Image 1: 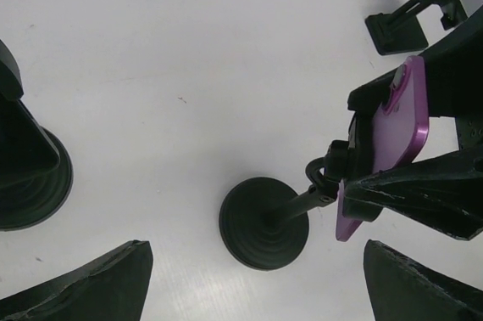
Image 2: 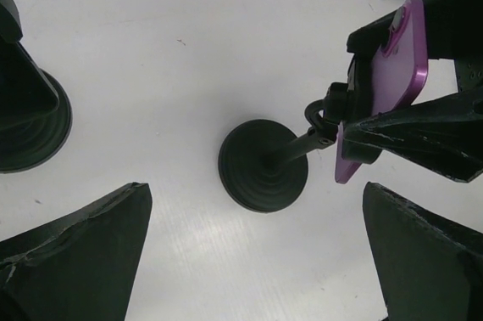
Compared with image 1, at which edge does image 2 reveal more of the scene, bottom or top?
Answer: bottom
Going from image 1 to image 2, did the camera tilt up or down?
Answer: down
